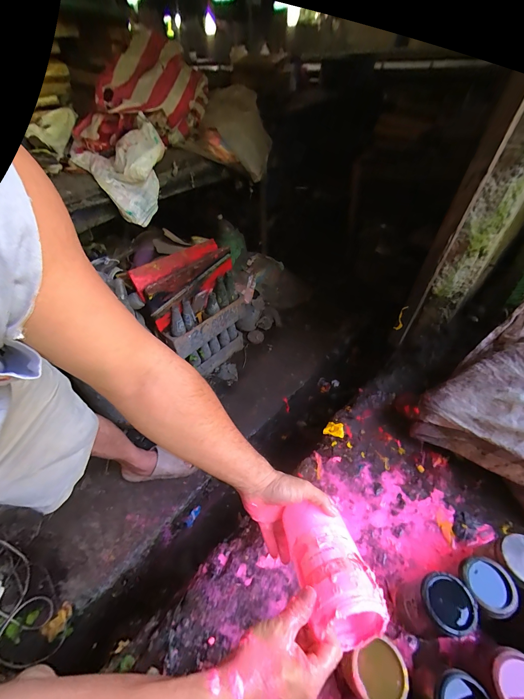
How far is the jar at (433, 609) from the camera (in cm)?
58.3
